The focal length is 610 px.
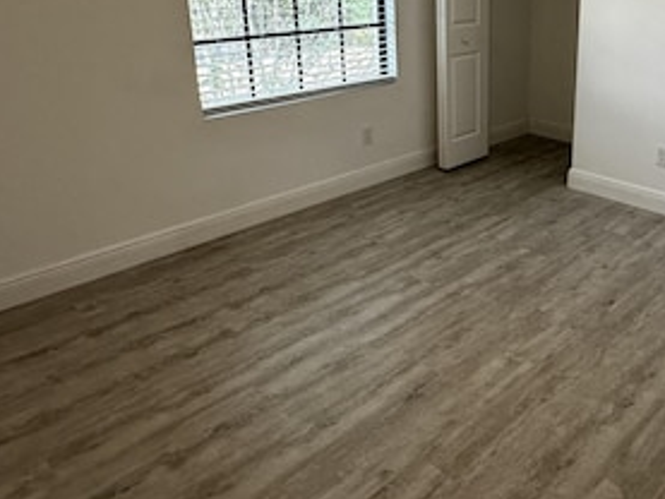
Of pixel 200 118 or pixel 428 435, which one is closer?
pixel 428 435

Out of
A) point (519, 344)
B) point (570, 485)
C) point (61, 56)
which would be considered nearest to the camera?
point (570, 485)

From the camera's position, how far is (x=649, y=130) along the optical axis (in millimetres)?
3320

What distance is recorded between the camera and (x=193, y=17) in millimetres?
3247

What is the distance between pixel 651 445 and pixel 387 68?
287 cm

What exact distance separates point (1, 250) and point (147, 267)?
61 cm

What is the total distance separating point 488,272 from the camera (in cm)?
303

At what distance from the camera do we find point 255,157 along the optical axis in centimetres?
371

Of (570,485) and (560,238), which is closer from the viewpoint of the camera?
(570,485)

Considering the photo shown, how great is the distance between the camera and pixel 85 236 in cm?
334

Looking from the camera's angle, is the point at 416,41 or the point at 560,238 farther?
the point at 416,41

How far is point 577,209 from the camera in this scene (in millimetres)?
3594

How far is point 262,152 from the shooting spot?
373cm

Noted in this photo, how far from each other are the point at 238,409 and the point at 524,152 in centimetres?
320

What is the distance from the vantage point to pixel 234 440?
2.30 m

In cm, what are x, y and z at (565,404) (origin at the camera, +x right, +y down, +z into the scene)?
(84, 55, 218)

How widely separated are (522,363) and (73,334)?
73.7 inches

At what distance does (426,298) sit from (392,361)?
46 cm

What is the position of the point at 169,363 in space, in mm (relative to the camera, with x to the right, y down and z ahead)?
(-577, 405, 2723)

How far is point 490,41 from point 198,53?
2.34 meters

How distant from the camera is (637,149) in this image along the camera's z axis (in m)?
3.43

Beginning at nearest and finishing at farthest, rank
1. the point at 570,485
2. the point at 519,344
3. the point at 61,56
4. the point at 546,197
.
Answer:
1. the point at 570,485
2. the point at 519,344
3. the point at 61,56
4. the point at 546,197

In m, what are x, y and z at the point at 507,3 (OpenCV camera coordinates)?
(1.41, -1.99, 4.54)
